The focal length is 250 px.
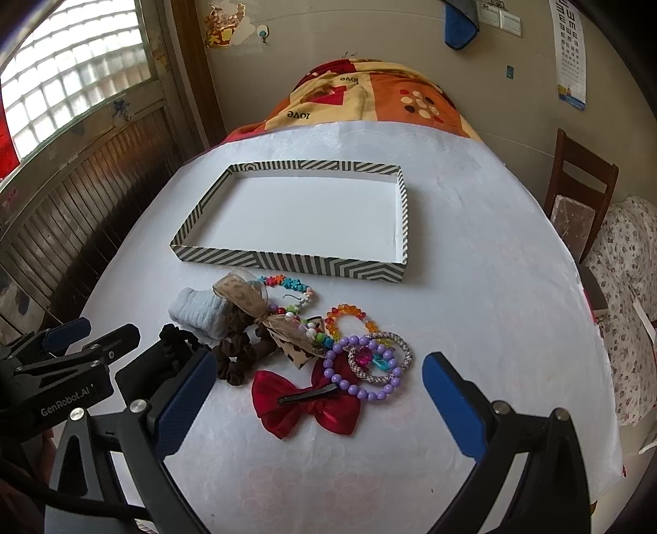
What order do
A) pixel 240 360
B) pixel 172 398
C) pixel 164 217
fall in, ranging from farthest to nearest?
pixel 164 217, pixel 240 360, pixel 172 398

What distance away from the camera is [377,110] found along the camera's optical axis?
0.483 meters

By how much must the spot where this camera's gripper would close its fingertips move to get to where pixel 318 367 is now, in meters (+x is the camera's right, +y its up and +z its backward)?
(0.000, -0.047, -0.104)

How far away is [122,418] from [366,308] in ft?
0.828

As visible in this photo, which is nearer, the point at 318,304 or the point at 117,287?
the point at 318,304

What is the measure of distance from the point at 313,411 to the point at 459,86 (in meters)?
0.925

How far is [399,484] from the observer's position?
16.1 centimetres

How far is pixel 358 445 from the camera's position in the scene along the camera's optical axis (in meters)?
0.190

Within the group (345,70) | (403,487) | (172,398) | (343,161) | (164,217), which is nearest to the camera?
(172,398)

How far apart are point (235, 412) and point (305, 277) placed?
0.580 feet

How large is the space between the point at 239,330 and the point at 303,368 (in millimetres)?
74

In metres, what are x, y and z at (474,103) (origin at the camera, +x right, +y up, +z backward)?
(0.520, 0.584, -0.553)

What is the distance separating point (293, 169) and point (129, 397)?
0.448 m

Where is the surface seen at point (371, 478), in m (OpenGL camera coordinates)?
(0.049, -0.176, -0.168)

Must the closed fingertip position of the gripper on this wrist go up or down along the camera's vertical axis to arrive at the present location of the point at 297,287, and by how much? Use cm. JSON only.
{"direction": "up", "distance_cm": 2.8}

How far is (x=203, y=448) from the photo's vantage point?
0.633 ft

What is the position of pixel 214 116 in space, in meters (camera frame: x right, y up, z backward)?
(-0.379, 0.606, -0.732)

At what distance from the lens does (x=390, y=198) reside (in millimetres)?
393

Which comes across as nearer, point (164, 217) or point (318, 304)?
point (318, 304)

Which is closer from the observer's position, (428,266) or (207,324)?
(207,324)

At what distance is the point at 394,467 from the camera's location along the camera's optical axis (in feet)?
0.566

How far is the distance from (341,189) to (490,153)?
1.273 ft

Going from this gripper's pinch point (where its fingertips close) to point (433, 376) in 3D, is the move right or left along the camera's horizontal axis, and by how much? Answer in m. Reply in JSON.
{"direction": "right", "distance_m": 0.049}

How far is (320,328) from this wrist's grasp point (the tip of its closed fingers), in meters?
0.133

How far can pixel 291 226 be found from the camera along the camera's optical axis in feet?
1.213

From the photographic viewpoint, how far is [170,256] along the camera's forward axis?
36.8 cm

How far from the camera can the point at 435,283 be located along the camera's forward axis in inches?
11.31
